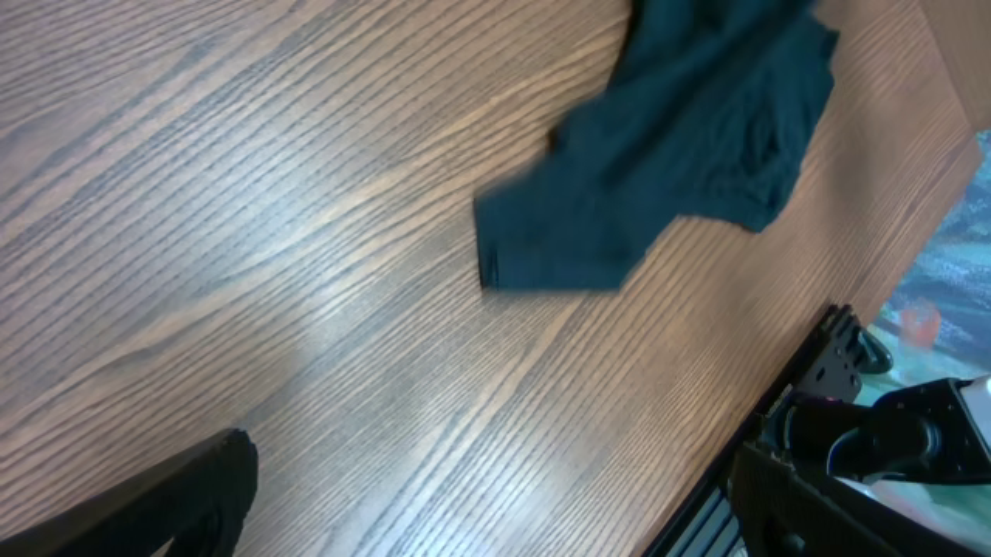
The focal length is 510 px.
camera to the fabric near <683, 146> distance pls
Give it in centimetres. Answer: 45.1cm
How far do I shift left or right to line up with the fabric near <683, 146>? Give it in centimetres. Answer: right by 16.7cm
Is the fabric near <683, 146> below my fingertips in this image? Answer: no
